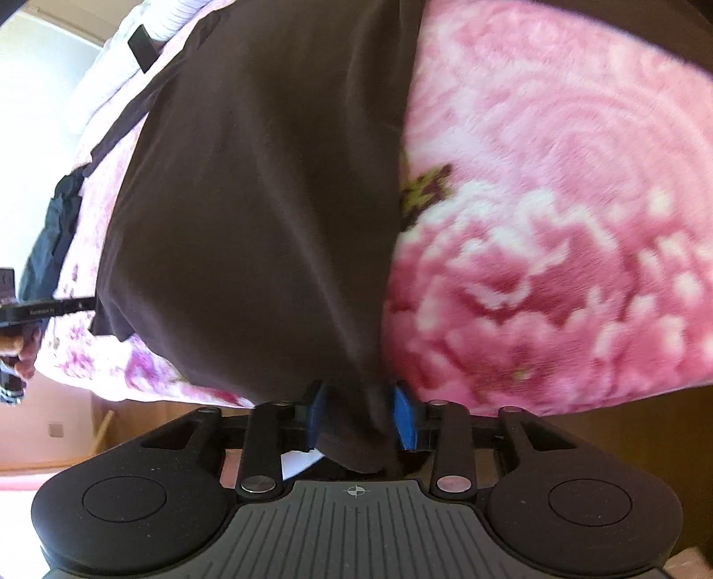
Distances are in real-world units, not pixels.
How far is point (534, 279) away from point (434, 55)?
0.555 feet

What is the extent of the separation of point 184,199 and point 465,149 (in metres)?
0.21

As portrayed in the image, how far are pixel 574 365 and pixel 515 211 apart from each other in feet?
0.25

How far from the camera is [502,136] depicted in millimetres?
148

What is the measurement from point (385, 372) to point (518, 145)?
137 mm

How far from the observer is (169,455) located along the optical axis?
0.06 m

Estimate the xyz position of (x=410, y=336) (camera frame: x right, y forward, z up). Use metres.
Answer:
(0.030, 0.162, -0.011)

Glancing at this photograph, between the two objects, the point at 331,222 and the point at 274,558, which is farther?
the point at 331,222

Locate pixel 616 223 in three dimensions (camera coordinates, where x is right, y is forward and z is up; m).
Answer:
(0.126, 0.115, 0.042)

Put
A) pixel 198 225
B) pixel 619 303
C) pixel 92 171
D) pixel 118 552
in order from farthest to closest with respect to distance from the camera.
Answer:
pixel 92 171 > pixel 198 225 > pixel 619 303 > pixel 118 552

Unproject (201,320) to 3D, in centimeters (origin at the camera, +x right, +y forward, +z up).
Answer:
(-9.3, 19.9, -0.5)

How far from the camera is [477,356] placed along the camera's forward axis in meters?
0.15

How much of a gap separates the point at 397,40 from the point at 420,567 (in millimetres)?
276

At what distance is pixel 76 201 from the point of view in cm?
55.6

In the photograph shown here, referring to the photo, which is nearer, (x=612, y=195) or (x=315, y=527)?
(x=315, y=527)

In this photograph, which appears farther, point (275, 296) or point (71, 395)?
point (71, 395)

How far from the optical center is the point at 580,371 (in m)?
0.12

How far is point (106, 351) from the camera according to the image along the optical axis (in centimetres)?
33.3

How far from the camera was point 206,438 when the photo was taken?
0.07 metres

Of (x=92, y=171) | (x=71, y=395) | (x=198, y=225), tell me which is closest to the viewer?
(x=198, y=225)

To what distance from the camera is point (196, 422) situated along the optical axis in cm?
8.2

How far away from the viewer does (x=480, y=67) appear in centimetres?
15.8

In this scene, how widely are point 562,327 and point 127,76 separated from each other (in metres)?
1.15
